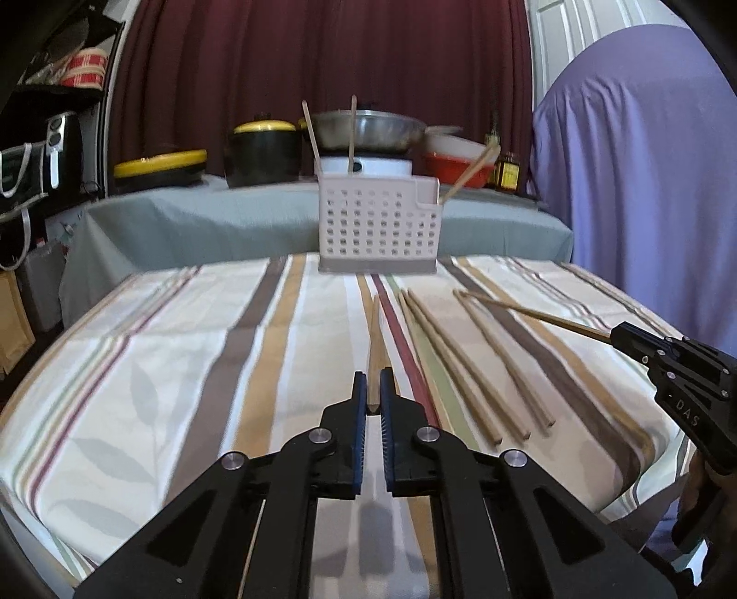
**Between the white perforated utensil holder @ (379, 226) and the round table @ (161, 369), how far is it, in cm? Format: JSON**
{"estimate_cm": 32.7}

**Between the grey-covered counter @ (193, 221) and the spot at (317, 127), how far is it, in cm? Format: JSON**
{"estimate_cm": 34.6}

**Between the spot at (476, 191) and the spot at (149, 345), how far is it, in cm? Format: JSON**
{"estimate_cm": 72.9}

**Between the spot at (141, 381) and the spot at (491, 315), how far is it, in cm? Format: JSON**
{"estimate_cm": 37.8}

